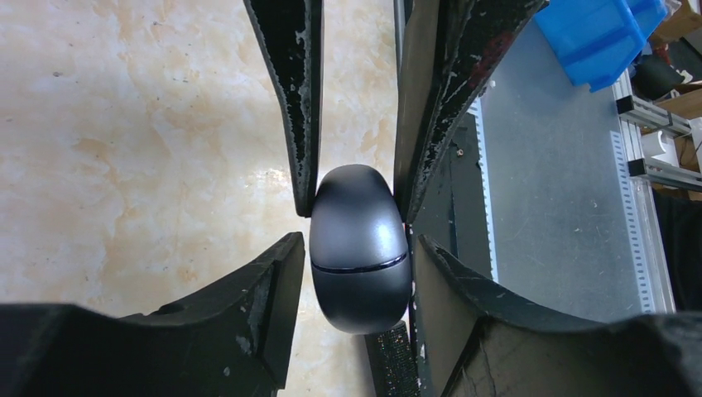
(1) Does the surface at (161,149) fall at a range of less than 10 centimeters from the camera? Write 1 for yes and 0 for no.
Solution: 0
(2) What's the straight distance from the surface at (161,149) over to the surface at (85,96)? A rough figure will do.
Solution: Approximately 6 centimeters
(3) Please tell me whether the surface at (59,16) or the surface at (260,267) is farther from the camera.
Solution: The surface at (59,16)
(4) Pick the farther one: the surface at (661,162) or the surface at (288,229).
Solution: The surface at (661,162)
